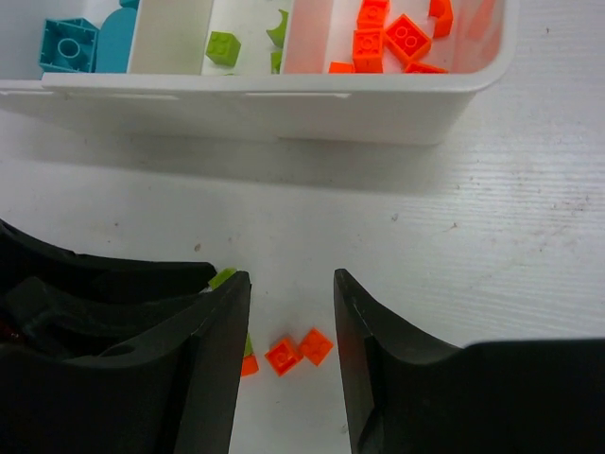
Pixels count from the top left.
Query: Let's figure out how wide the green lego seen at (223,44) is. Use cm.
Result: ~2.0 cm
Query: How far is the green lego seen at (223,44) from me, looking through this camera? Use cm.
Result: ~23.6 cm
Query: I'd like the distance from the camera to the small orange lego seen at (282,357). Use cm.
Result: ~22.0 cm
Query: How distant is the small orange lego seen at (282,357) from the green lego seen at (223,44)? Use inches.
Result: ~7.8 in
